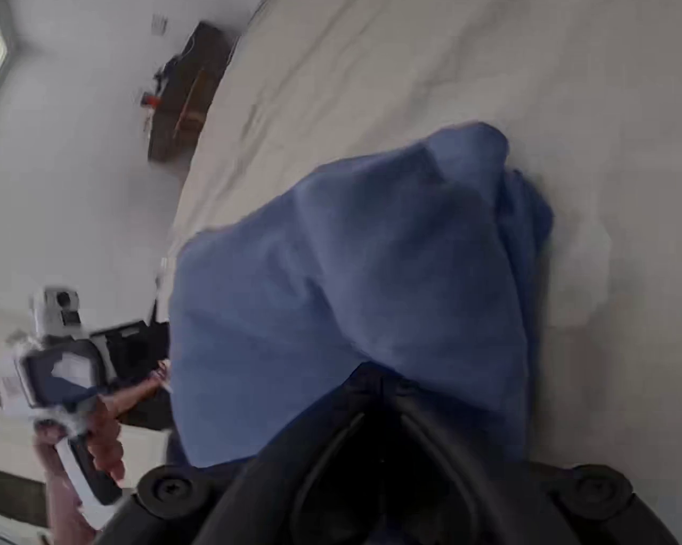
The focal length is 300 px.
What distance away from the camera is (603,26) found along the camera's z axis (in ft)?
0.184

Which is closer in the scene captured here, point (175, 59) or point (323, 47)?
point (323, 47)

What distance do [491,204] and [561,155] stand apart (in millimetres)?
31

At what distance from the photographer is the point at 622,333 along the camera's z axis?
58mm

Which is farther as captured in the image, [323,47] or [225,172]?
[225,172]

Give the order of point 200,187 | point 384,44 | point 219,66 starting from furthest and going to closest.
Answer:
1. point 219,66
2. point 200,187
3. point 384,44

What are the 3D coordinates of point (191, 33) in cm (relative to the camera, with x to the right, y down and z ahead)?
(-93.4, -132.7, 125.7)

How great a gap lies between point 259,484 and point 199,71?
1.720 metres

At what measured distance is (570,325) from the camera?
72 mm

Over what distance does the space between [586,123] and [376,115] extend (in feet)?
0.383

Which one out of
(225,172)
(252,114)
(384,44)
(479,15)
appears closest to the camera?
(479,15)

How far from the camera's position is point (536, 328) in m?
0.082

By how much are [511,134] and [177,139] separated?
176.4 cm

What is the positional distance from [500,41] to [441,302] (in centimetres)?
12.0

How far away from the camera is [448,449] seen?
59 mm

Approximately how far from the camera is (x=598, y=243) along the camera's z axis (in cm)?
6.6

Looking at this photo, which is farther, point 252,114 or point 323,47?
point 252,114

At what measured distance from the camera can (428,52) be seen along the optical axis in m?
0.131

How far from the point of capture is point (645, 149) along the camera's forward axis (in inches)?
2.07

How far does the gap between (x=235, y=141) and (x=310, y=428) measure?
45.8 centimetres

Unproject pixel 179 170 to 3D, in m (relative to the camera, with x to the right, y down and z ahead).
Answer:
(-1.249, -0.735, 2.033)

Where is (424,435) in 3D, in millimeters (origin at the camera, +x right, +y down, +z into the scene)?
(19, 41, 67)

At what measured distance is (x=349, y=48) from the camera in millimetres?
203
